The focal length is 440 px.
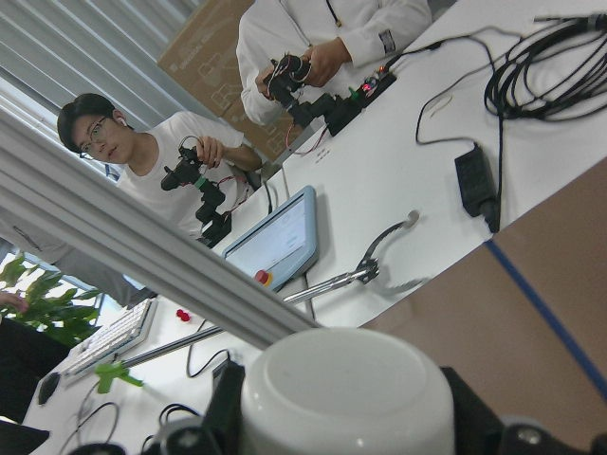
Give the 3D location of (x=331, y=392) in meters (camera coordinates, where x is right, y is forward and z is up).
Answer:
(0.007, 0.115, -0.043)

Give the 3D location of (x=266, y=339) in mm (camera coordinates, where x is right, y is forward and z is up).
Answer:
(-46, 510, -130)

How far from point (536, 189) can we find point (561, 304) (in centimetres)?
23.1

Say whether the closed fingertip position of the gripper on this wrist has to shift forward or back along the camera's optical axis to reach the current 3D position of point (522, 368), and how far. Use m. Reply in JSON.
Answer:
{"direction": "forward", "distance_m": 0.248}

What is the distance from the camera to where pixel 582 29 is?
68.2 cm

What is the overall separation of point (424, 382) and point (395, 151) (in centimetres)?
78.0

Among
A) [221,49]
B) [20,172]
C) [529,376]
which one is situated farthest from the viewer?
[221,49]

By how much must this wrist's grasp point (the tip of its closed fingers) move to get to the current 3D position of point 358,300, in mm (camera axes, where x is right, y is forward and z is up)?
(74, 546, -59)

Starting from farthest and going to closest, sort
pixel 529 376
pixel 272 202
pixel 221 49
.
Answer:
pixel 221 49 → pixel 272 202 → pixel 529 376

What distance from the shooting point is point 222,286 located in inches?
18.06

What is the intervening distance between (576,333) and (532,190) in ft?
0.859

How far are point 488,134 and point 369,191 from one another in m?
0.235

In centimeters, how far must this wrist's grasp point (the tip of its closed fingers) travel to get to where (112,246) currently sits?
31.0

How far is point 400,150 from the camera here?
2.802 ft

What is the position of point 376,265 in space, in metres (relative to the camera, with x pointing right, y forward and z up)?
(0.111, 0.697, -0.061)

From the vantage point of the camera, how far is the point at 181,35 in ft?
8.298

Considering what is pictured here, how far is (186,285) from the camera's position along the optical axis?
44.6 cm

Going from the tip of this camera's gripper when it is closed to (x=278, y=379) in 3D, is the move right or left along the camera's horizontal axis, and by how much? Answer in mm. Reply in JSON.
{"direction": "left", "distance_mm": 19}

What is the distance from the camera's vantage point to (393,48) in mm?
1216

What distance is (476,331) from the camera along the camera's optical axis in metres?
0.459

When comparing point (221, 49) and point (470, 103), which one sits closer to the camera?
point (470, 103)

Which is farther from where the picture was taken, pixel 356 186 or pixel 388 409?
pixel 356 186

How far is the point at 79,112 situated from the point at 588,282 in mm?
1305

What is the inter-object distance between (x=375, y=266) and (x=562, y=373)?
1.119 feet

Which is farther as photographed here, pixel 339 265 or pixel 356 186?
pixel 356 186

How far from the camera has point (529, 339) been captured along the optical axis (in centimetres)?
41.8

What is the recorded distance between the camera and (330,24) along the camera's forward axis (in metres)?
1.258
